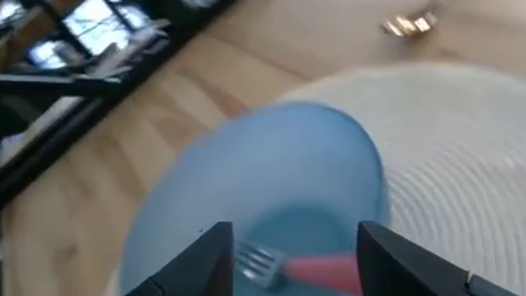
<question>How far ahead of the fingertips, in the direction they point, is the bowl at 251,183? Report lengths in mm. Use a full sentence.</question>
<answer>The fingertips would draw even with the bowl at 251,183 after a forward move of 200 millimetres.</answer>
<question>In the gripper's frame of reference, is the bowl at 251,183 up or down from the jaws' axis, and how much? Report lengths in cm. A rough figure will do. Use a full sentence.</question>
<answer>The up/down offset of the bowl at 251,183 from the tool axis, in gripper coordinates, is 7 centimetres down.</answer>
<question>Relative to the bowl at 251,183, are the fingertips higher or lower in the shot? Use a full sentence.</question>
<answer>The fingertips are lower in the shot.</answer>
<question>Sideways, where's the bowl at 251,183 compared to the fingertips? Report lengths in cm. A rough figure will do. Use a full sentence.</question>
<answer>Laterally, the bowl at 251,183 lies away from the gripper tips by 2 centimetres left.</answer>
